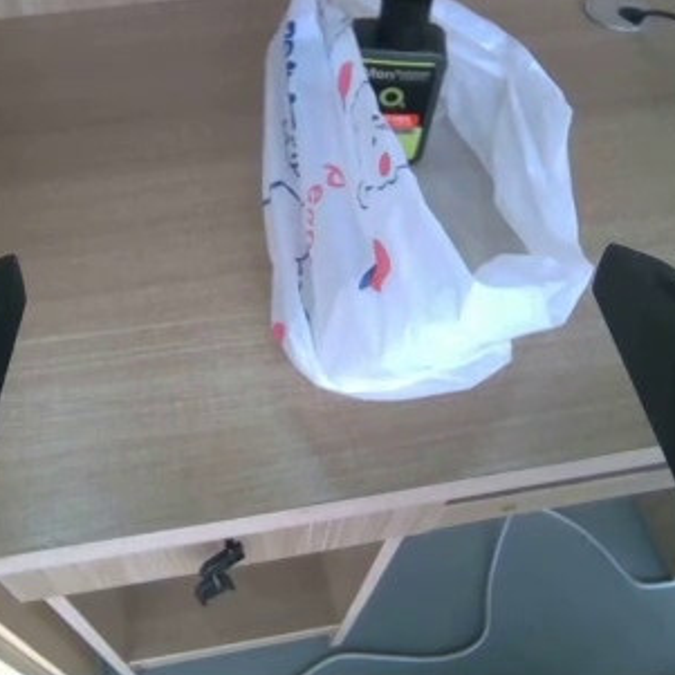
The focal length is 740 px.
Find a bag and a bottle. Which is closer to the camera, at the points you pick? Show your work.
Bag: pixel (413, 285), depth ≈ 32.7 cm
Bottle: pixel (400, 39), depth ≈ 44.4 cm
Depths: 32.7 < 44.4
Closer to the camera: bag
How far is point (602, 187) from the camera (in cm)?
51.6
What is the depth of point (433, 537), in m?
1.06
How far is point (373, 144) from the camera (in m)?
0.37
